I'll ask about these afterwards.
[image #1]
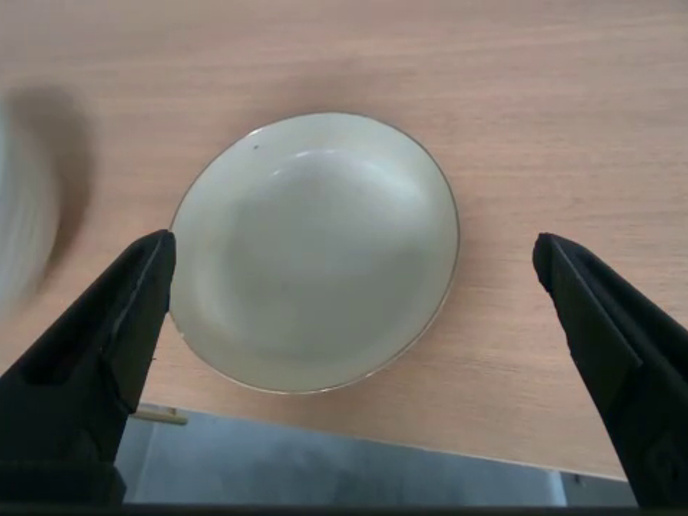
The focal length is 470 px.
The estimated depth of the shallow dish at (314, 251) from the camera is 25.4 cm.
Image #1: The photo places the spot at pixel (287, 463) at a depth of 94.1 cm.
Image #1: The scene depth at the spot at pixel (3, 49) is 37.5 cm.
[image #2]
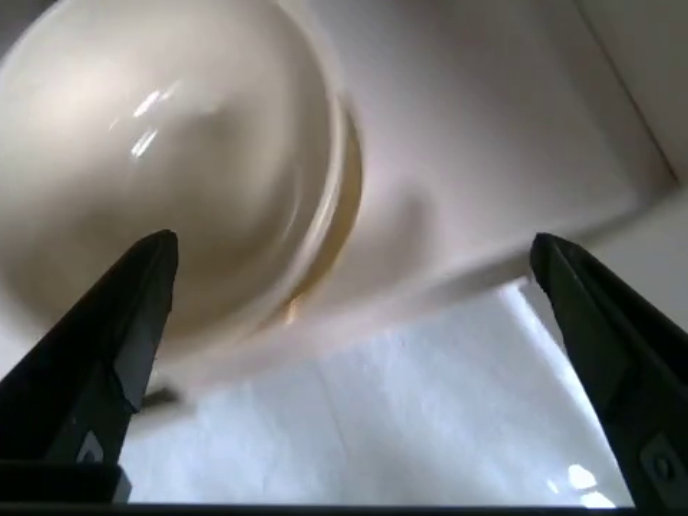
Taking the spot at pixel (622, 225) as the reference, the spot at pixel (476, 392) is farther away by 36.7 cm.
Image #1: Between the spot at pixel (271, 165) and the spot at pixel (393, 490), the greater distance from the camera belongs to the spot at pixel (393, 490).
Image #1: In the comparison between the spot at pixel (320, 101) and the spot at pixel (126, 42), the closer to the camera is the spot at pixel (320, 101).
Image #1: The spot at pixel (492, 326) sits 22.1 cm from the camera.
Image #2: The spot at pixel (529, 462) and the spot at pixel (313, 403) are 26.5 cm apart.
